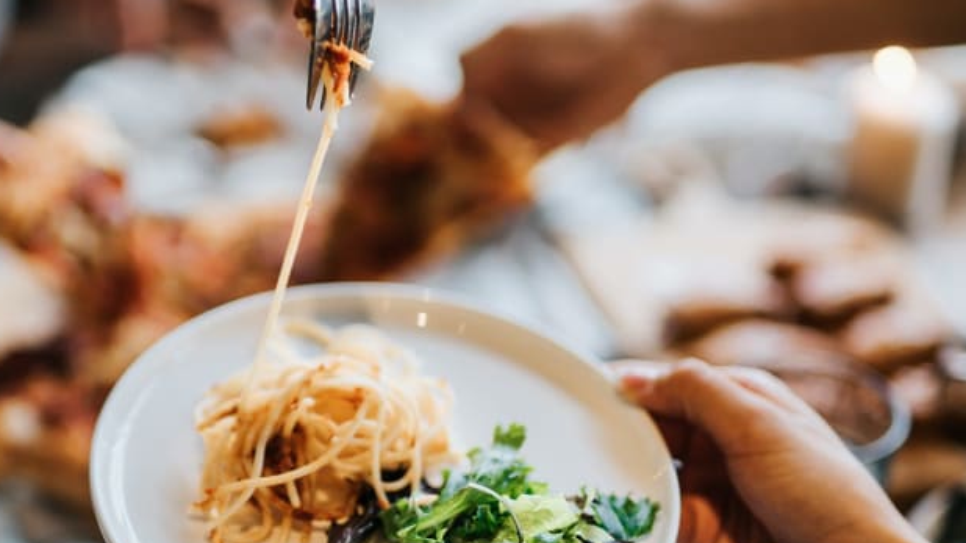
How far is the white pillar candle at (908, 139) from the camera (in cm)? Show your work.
Edge pixels: (909, 51), (893, 224)
Real size ~ 11.5 cm
Apparent size = sqrt((909 - 893)**2 + (224 - 51)**2) = 174 px
Focal length ~ 1840 px
Distance from the camera = focal length * real size / apparent size = 1840 * 11.5 / 174 = 121.6 cm
